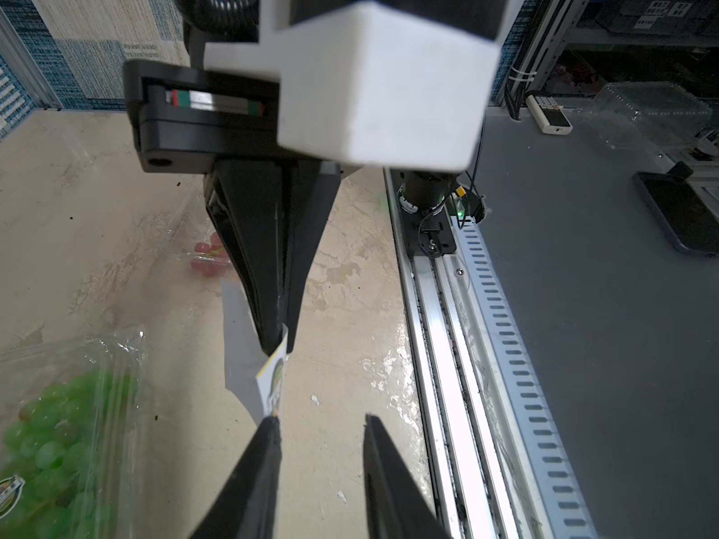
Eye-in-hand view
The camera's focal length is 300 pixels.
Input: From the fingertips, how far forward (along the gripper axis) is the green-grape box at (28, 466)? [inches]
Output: In the pointing direction, the distance still to close between the jaws and the green-grape box at (28, 466) is 3.1 inches.
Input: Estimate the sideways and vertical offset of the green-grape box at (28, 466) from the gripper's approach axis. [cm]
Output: Aligning the claw with the green-grape box at (28, 466) in the tool frame takes 22.7 centimeters left and 14.9 centimeters down.
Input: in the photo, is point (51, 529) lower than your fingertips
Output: Yes.
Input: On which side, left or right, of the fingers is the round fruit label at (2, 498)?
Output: The lateral correction needed for the round fruit label at (2, 498) is to the left.
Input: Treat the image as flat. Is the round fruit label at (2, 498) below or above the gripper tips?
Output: The round fruit label at (2, 498) appears below the gripper tips in the image.
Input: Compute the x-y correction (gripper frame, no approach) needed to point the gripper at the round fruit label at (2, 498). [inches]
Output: To line the gripper up with the round fruit label at (2, 498) in its own frame, it should move 8.1 inches left and 5.0 inches down.
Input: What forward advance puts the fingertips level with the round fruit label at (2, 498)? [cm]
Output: The axial distance from the jaws to the round fruit label at (2, 498) is 4.6 centimeters.
